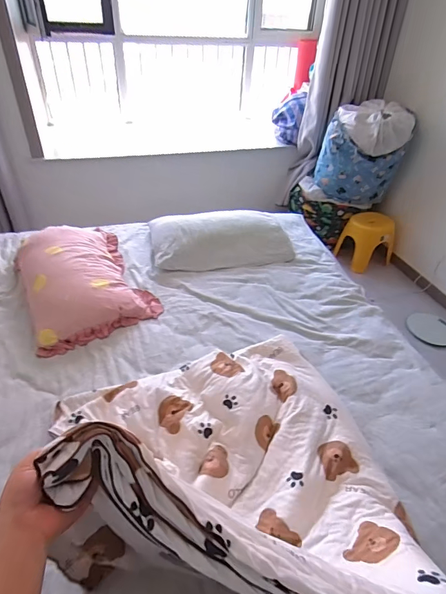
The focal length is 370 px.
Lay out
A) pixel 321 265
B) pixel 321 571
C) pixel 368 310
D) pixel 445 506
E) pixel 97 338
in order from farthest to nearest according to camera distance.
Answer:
pixel 321 265
pixel 368 310
pixel 97 338
pixel 445 506
pixel 321 571

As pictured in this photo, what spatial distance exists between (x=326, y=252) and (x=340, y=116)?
109.4 centimetres

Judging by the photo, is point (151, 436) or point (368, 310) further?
point (368, 310)

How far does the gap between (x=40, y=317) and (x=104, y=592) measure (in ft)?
2.95

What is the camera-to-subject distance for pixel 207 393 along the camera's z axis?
1.11 m

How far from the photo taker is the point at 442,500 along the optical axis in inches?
36.58

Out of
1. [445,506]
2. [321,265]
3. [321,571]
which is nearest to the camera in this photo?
[321,571]

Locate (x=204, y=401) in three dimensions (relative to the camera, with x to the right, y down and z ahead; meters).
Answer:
(-0.054, 0.306, 1.098)

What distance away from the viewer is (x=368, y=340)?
139.3 centimetres

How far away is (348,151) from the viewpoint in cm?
242.4

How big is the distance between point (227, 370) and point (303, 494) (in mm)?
409

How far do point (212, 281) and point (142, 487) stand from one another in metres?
1.21

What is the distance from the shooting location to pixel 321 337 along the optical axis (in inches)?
54.98

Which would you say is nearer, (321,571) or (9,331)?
(321,571)

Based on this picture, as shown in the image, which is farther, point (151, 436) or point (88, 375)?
point (88, 375)

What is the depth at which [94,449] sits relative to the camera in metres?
0.45

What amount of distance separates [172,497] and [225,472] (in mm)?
492

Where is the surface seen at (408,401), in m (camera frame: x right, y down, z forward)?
(0.571, 0.322, 1.145)

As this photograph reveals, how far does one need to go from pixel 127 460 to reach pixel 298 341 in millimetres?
930

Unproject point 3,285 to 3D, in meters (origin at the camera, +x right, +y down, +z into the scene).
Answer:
(-0.912, -0.047, 1.550)

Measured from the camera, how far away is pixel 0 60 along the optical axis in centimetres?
205.9

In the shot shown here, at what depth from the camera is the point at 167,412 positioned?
3.465 ft

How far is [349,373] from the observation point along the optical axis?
1.24 meters
